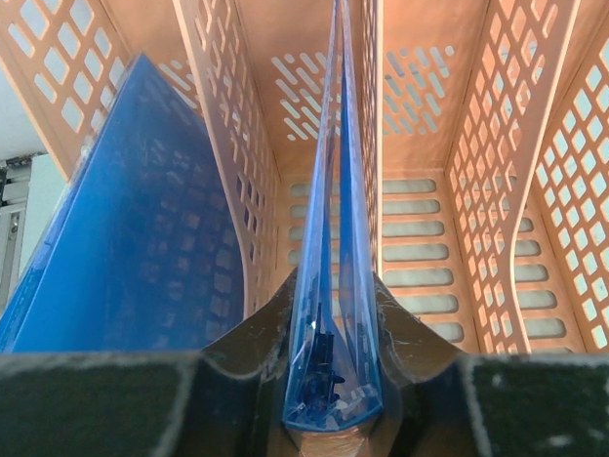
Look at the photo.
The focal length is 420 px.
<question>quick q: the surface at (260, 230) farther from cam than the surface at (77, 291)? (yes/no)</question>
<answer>Yes</answer>
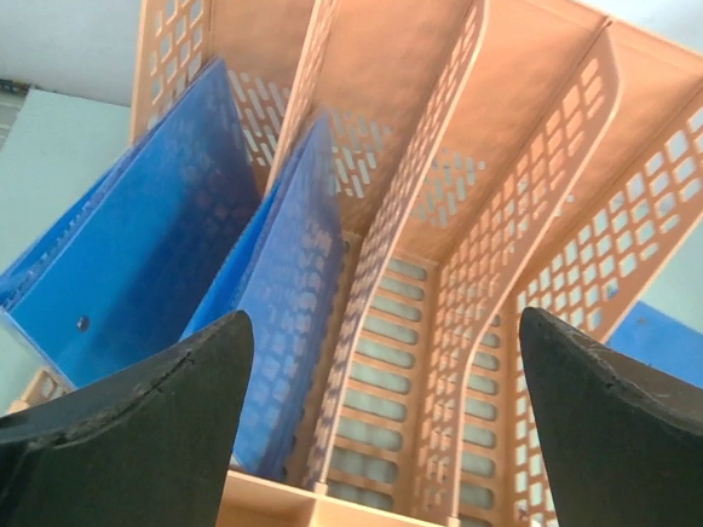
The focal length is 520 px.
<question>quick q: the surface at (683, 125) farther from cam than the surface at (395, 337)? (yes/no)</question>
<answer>No</answer>
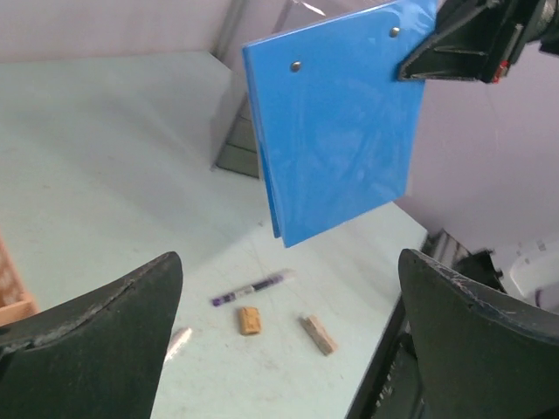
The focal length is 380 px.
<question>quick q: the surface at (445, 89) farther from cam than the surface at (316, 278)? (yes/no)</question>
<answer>Yes</answer>
